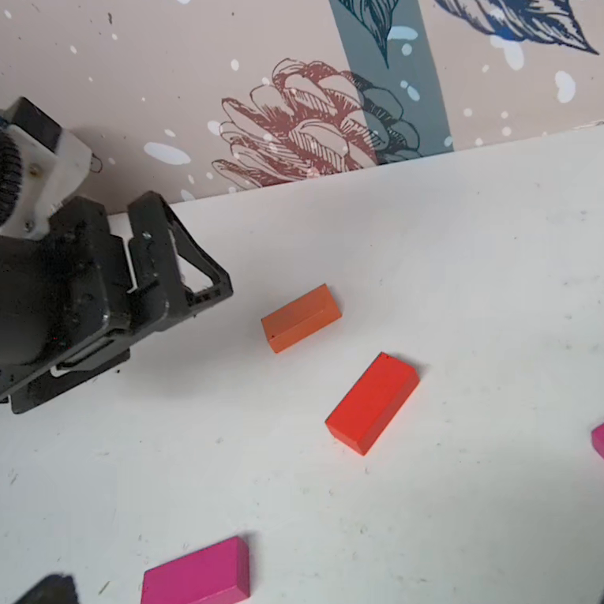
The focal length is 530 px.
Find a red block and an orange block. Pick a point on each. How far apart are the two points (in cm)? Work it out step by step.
Red block: pixel (357, 423), depth ~ 33.2 cm
Orange block: pixel (309, 311), depth ~ 42.1 cm
Difference across the image ~ 7.2 cm
Depth difference = 42.1 - 33.2 = 8.9 cm
Total distance = sqrt(difference across the image**2 + depth difference**2) = sqrt(7.2**2 + 8.9**2) = 11.4 cm
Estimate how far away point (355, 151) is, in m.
0.61
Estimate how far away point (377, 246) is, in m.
0.47
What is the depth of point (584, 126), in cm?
51.0
